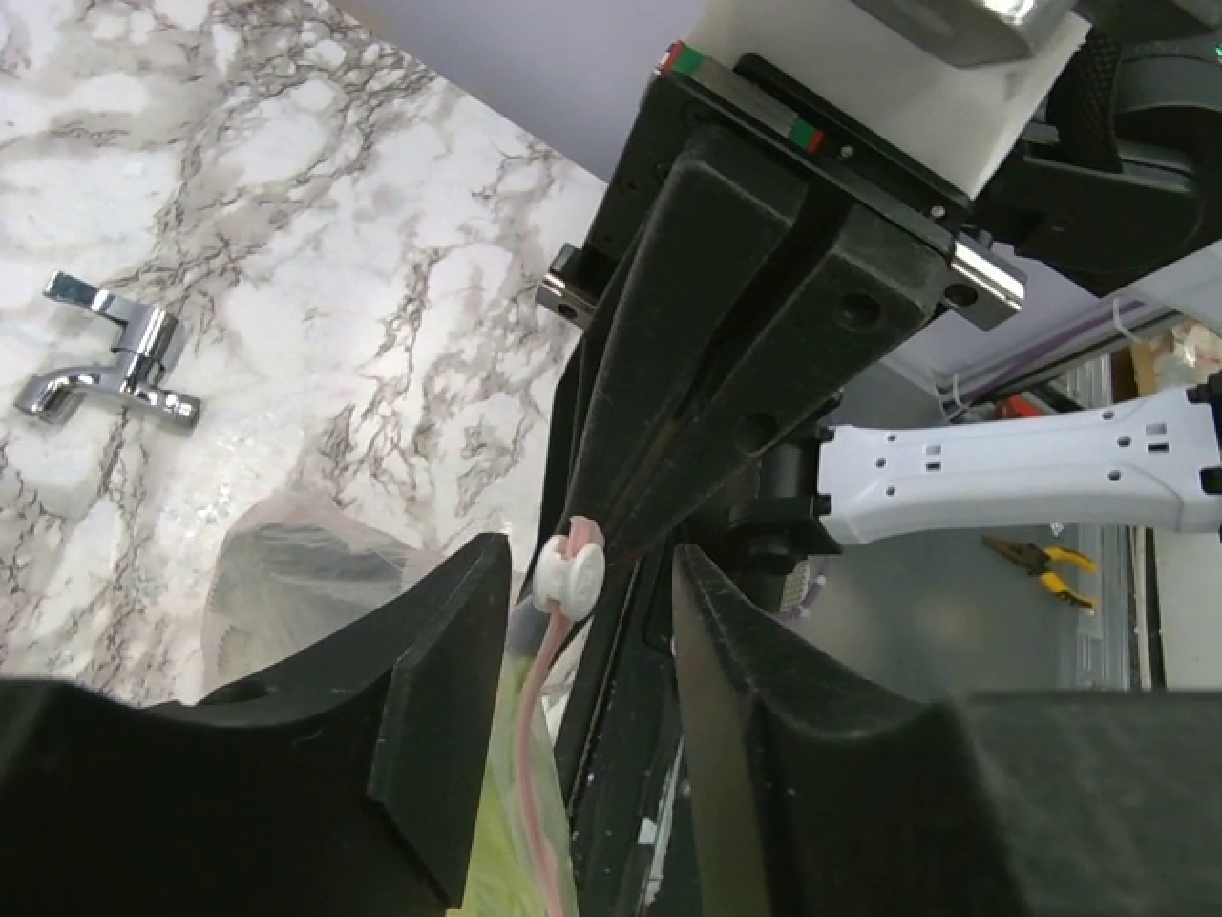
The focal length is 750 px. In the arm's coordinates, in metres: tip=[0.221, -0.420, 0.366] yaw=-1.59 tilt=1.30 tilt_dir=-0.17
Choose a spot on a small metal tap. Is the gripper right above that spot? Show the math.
Small metal tap: pixel (146, 348)
Spot straight below the gripper: (555, 577)
Gap right in the picture ~ -0.127 m
Gap up in the picture ~ 0.181 m
Picture right, in the arm's axes = (cos(yaw), sin(yaw)) = (cos(-1.59), sin(-1.59)) = (-0.019, -1.000)
Picture up, in the arm's axes = (-sin(yaw), cos(yaw)) = (1.000, -0.019)
Move = gap right * picture right + gap up * picture up = -0.127 * (-0.019, -1.000) + 0.181 * (1.000, -0.019) = (0.183, 0.124) m
Goal = tip + move = (0.221, -0.420) + (0.183, 0.124) = (0.404, -0.296) m
Length of the move = sqrt(0.183**2 + 0.124**2) = 0.221 m
Lined up (within 0.02 m)? 0.221 >= 0.02, so no
